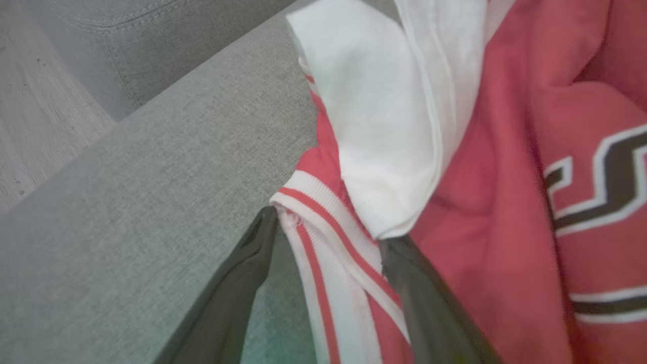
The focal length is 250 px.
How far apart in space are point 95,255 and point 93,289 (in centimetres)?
1.6

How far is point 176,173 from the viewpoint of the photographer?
12.4cm

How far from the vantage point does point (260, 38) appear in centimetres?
16.3

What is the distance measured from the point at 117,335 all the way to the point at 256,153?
0.324 ft

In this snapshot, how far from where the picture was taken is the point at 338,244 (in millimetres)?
94

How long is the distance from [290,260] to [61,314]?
0.350 ft

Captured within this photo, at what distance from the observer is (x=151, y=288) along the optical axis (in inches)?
4.13

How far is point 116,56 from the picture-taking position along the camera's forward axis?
22.2 centimetres

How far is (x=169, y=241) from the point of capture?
4.40 inches

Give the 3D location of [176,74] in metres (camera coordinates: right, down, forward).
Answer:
(-0.152, -0.124, 0.250)

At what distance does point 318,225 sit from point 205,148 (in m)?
0.077

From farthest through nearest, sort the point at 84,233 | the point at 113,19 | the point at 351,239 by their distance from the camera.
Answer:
the point at 113,19, the point at 84,233, the point at 351,239

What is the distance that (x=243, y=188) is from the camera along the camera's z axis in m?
0.118

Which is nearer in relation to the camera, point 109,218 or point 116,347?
point 116,347

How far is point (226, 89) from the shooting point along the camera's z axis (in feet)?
0.479

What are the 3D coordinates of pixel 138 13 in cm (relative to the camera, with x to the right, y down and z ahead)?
(-16.9, -16.5, 21.5)

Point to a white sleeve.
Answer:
[374,127]

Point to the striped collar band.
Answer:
[323,227]

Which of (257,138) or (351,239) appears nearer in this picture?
(351,239)
